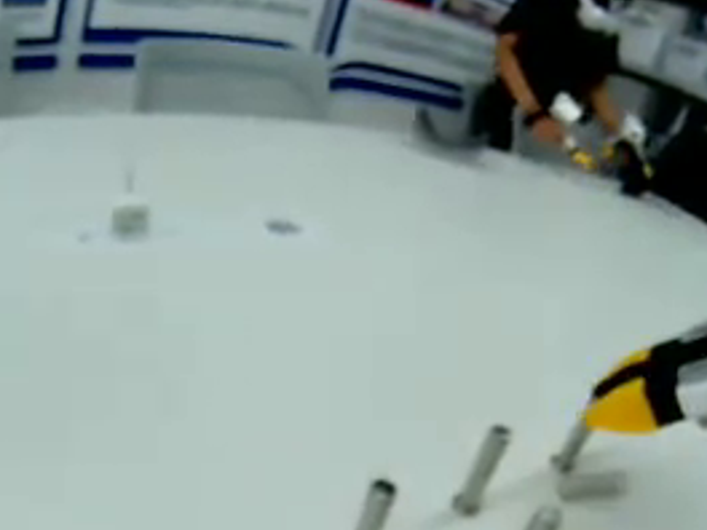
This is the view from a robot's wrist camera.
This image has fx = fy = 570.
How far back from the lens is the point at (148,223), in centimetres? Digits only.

55.7

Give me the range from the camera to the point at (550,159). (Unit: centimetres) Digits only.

165.9

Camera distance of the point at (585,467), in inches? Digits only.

13.8

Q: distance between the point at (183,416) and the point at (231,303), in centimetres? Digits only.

14.1

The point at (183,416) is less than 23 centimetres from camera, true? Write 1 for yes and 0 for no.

0

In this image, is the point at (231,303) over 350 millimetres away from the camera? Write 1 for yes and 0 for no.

1

